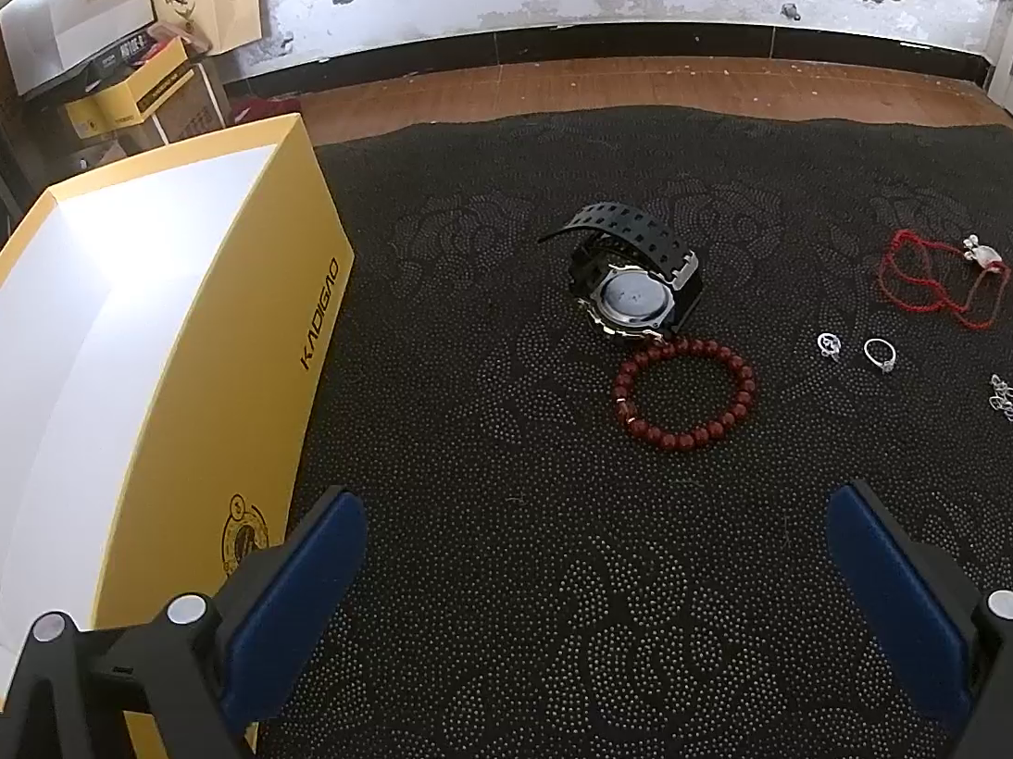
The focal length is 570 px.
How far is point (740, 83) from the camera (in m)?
1.388
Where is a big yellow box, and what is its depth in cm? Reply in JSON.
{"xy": [107, 429], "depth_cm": 25.5}
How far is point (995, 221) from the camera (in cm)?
35.7
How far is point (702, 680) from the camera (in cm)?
18.7
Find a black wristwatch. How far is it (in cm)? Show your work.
Position in the image: (647, 292)
Opposite edges: (588, 207), (674, 332)
Size in pixels = √((674 - 588)² + (332 - 207)²) = 152 px
Real size ≈ 7.4 cm
Distance from the camera = focal length · real size / size in pixels = 570 · 7.4 / 152 = 27.8 cm
